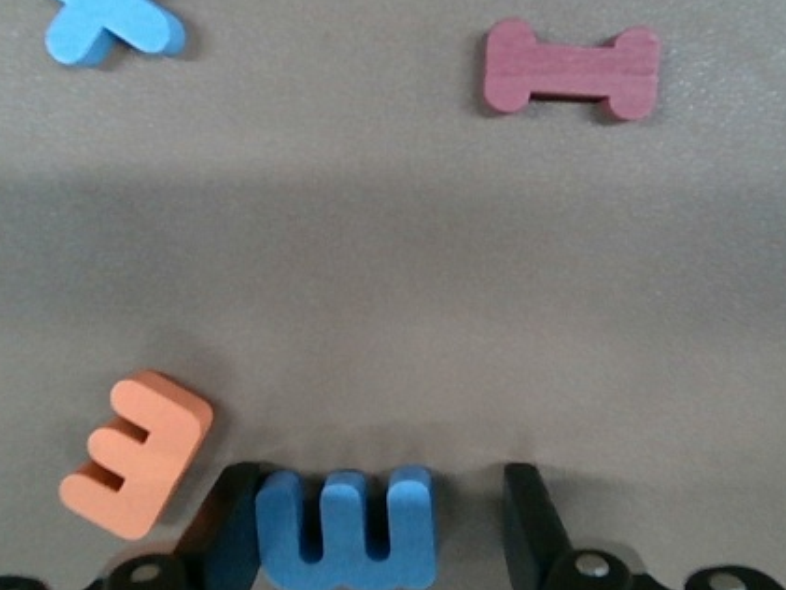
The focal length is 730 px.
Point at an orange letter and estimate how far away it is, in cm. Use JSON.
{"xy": [139, 452], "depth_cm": 14.7}
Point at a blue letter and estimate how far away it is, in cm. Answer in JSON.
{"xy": [348, 529], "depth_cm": 14.4}
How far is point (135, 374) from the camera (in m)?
0.15
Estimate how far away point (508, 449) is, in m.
0.15
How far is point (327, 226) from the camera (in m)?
0.15
